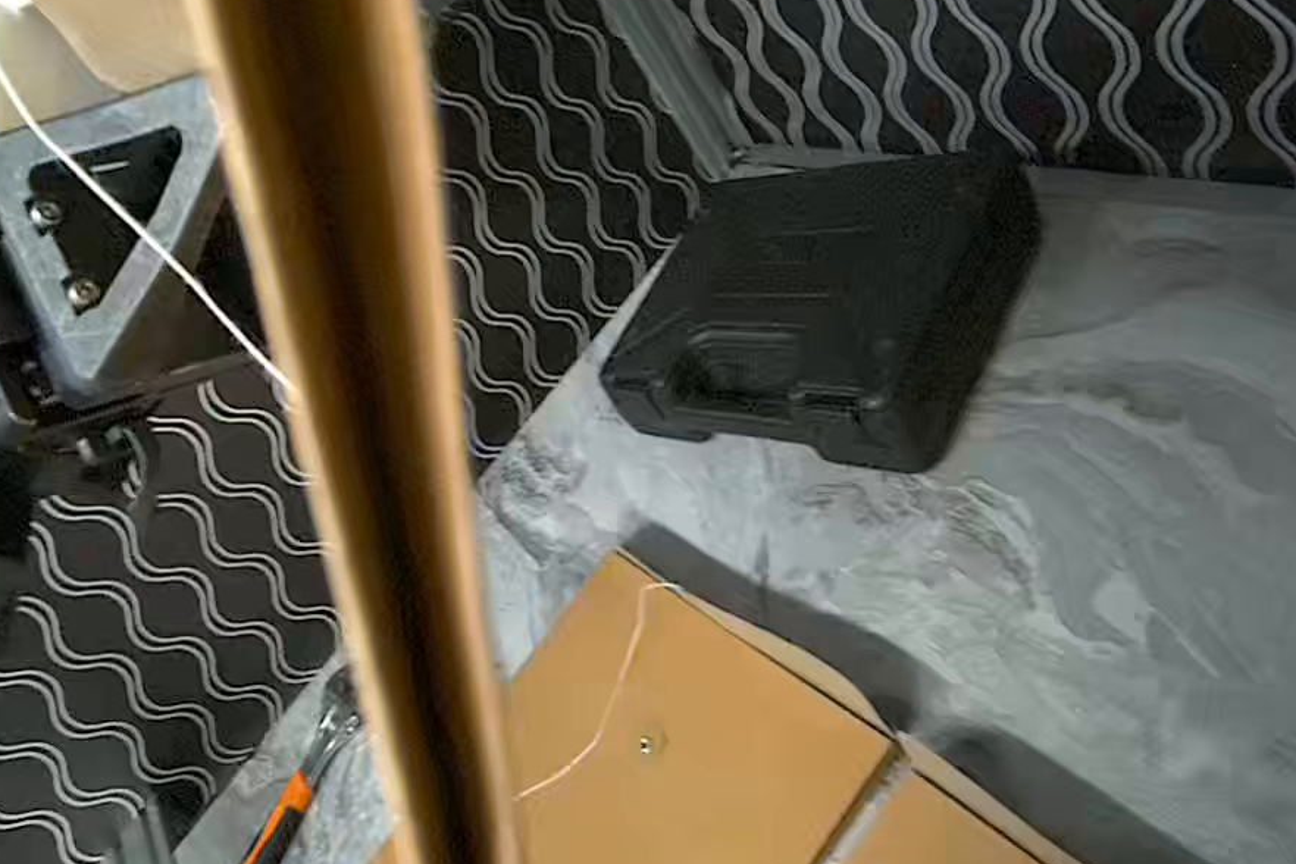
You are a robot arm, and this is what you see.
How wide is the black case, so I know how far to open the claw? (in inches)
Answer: 9.0 inches.
